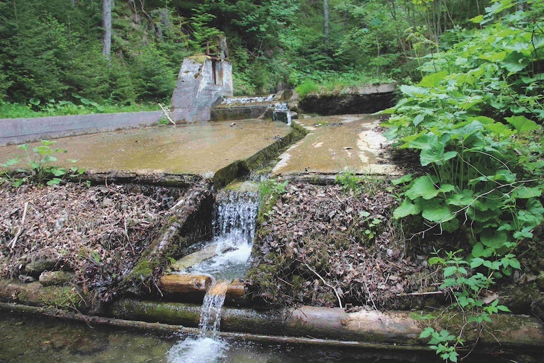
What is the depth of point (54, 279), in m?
2.90
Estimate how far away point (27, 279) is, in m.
2.97
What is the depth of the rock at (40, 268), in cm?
301.8
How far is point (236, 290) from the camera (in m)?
2.57
